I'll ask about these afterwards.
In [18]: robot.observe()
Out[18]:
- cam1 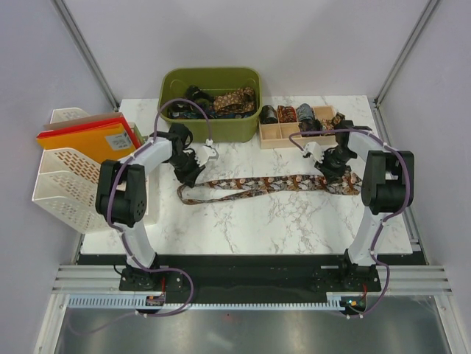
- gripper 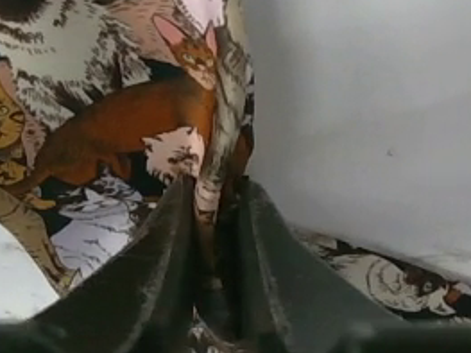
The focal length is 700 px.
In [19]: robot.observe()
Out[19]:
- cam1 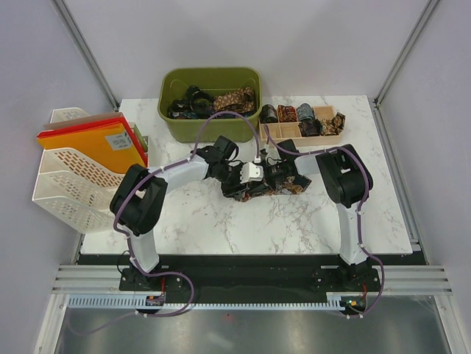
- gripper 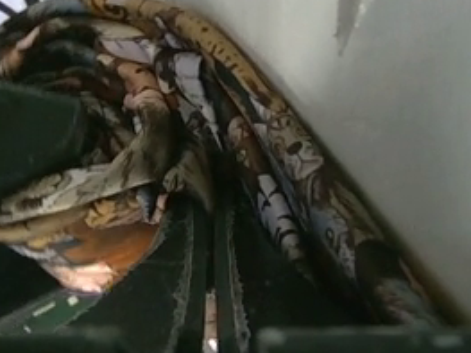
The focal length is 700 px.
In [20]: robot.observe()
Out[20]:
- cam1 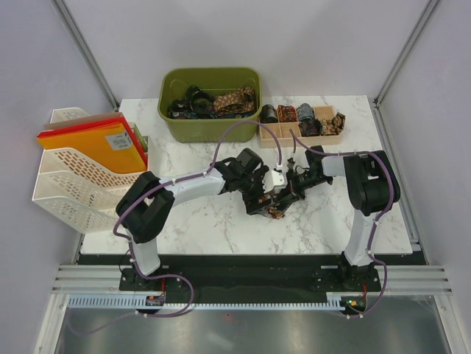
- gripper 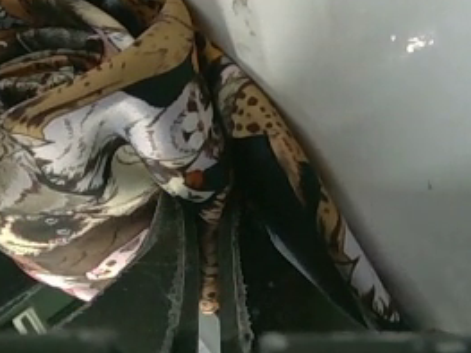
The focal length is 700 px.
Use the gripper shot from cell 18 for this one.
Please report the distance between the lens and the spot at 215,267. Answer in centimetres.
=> 13.6 cm.
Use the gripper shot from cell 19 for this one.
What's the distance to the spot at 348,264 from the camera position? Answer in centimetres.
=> 9.3 cm.
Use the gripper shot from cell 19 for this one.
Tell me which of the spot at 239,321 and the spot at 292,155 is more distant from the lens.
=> The spot at 292,155.
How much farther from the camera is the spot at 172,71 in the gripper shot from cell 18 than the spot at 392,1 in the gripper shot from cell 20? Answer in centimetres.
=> 5.6 cm.
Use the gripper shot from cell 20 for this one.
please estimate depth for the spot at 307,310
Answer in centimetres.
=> 8.6 cm.
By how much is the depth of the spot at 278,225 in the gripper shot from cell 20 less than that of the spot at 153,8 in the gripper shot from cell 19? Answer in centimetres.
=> 2.1 cm.
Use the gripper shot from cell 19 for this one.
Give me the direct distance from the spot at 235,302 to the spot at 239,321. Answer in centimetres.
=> 0.7 cm.
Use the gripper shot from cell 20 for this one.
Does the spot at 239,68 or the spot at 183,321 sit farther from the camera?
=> The spot at 239,68.
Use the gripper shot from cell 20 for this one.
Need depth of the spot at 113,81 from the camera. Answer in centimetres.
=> 10.8 cm.
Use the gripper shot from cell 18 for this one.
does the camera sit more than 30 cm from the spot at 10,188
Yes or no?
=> No.
